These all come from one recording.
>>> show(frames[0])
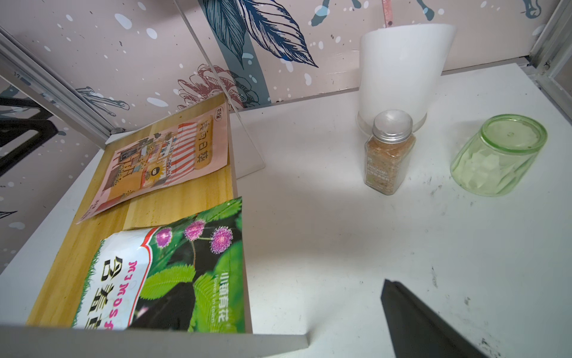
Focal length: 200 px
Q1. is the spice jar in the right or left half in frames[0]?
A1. right

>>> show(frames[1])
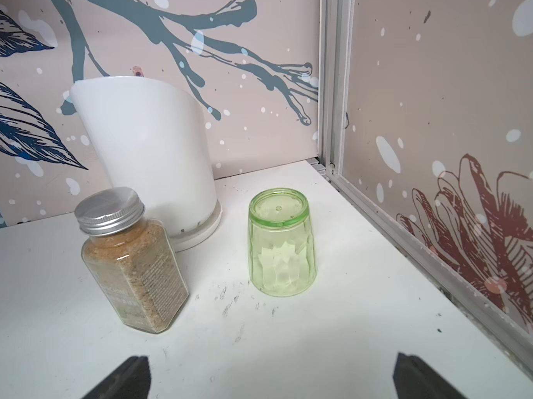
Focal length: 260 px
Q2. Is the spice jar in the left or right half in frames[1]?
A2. left

